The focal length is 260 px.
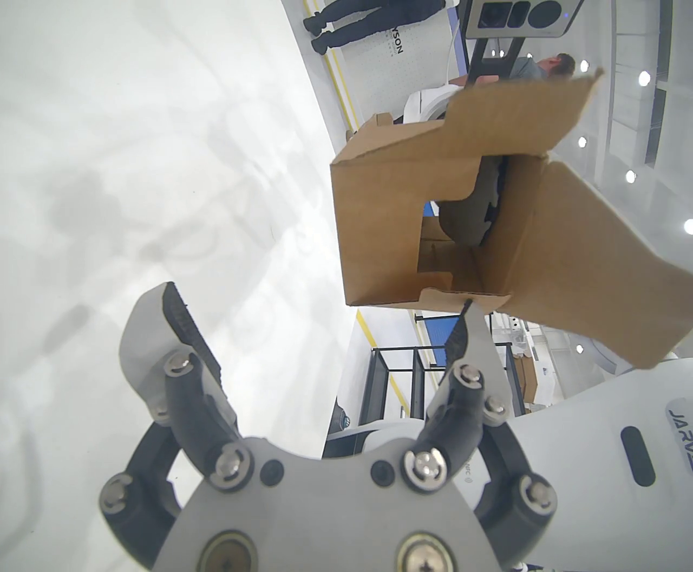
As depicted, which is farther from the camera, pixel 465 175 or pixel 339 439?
pixel 339 439

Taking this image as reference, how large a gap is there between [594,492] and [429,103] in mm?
489

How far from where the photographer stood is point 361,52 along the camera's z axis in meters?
2.282

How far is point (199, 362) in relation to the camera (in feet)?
0.268

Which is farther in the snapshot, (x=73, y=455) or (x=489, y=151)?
(x=73, y=455)

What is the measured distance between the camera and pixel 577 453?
313 mm

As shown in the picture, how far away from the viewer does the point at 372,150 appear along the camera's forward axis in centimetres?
10.0

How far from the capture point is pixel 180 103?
0.759 feet

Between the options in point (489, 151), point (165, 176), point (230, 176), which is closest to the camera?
point (489, 151)

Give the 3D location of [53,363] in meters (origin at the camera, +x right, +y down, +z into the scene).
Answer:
(-0.157, 0.041, 0.135)

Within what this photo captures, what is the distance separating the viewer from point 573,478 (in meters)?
0.299

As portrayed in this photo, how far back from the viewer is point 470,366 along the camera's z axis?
87 mm

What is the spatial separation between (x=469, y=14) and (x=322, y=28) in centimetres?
279.7

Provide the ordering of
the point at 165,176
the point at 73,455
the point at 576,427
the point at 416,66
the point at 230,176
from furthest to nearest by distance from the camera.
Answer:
the point at 416,66, the point at 576,427, the point at 230,176, the point at 165,176, the point at 73,455

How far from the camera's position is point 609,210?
0.074m

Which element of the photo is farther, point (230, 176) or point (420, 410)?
point (420, 410)

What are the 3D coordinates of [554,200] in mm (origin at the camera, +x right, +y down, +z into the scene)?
(80, -32, 89)

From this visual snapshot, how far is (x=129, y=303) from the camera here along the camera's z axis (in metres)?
0.178

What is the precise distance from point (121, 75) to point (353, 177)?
0.225m

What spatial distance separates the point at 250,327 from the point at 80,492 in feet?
0.594

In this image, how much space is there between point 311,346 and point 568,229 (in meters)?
0.352

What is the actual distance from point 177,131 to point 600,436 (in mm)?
597

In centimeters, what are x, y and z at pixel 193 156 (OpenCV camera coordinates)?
(-13.1, -12.8, 24.1)
